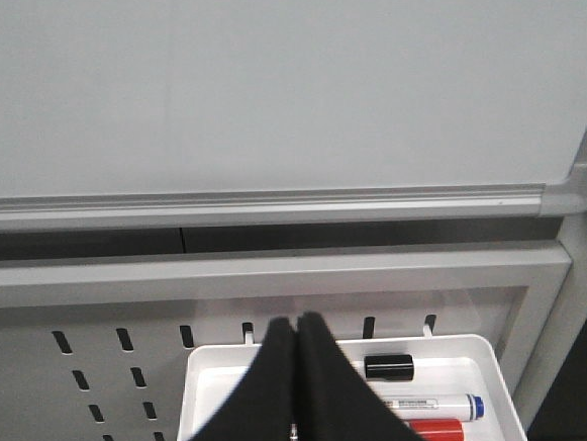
1. Is the point at <394, 112> at less than 10cm from the camera? True or false?
false
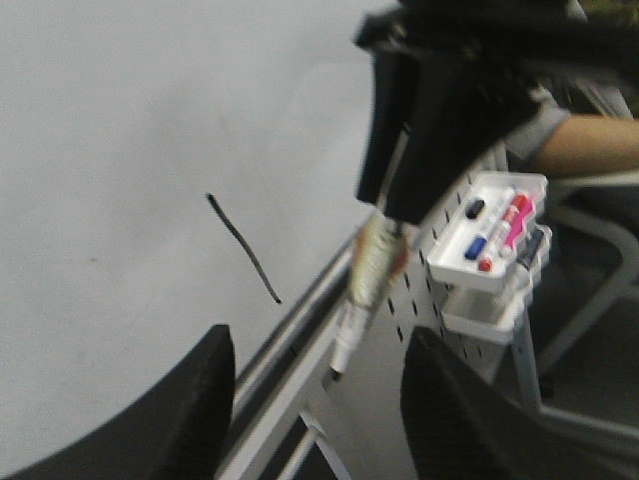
2. Is the point at <422, 344> at less than 4cm from the camera? True or false?
false
